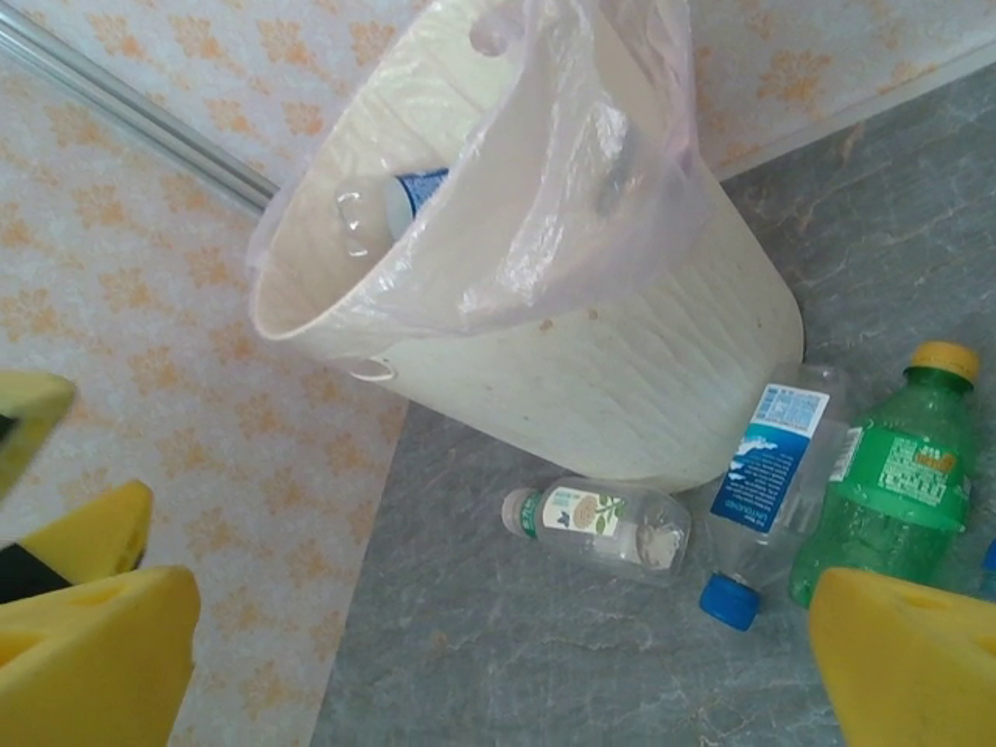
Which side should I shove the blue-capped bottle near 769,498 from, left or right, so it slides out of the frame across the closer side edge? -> Left.
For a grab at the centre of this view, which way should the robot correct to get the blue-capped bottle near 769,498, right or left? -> Right.
